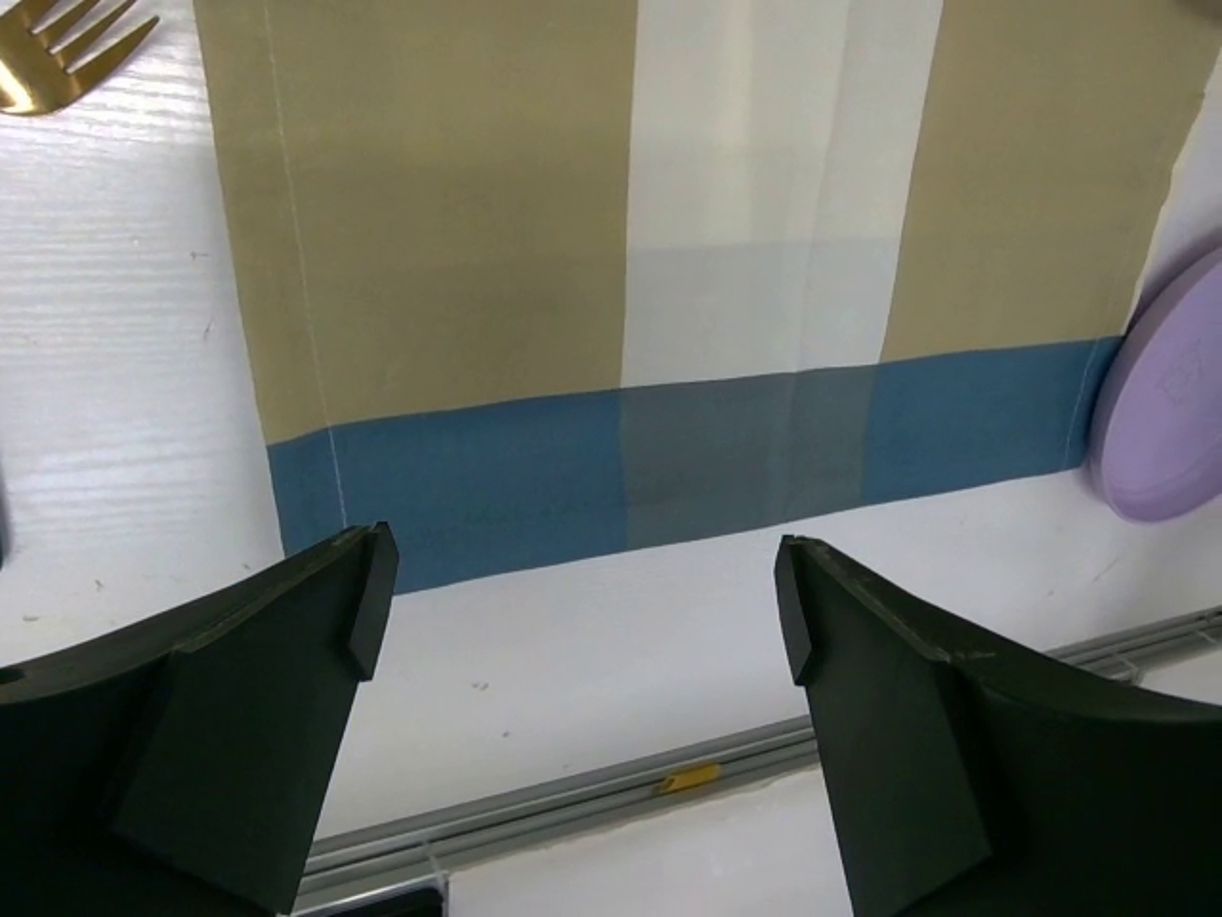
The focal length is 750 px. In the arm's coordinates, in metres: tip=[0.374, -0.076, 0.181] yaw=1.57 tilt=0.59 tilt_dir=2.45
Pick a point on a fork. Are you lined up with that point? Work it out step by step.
Fork: at (41, 85)
Where the gripper would land: (429, 339)
Gap right in the image: about -0.103 m
Gap up in the image: about 0.085 m
Image right, in the arm's axes = (cos(yaw), sin(yaw)) = (cos(1.57), sin(1.57)) = (0.001, 1.000)
Image up, in the arm's axes = (-sin(yaw), cos(yaw)) = (-1.000, 0.001)
Move = gap right * image right + gap up * image up = -0.103 * (0.001, 1.000) + 0.085 * (-1.000, 0.001) = (-0.085, -0.103) m
Target = tip + move = (0.374, -0.076) + (-0.085, -0.103) = (0.289, -0.179) m
Distance to move = sqrt((-0.085)^2 + (-0.103)^2) = 0.134 m
Lined up (within 0.02 m)? 0.134 >= 0.02, so no
